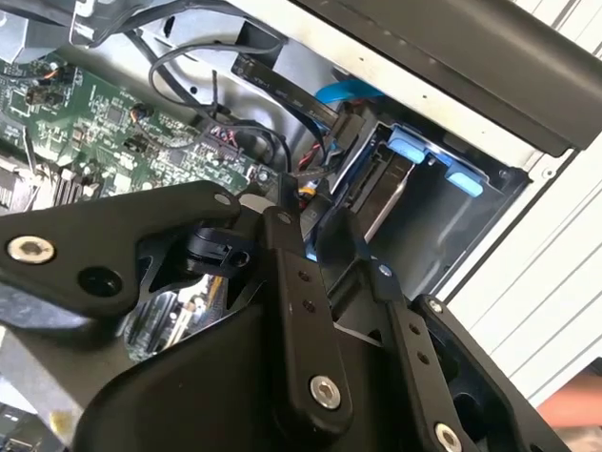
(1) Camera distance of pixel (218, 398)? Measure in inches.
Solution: 2.5 inches.
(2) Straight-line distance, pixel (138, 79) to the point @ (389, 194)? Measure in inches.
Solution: 9.3 inches.
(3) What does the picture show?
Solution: A black robotic gripper reaches into an open computer case with a green circuit board, cables and a drive bay with blue tabs.
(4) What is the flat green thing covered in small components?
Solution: It is a circuit board.
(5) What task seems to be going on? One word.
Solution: Disassembly
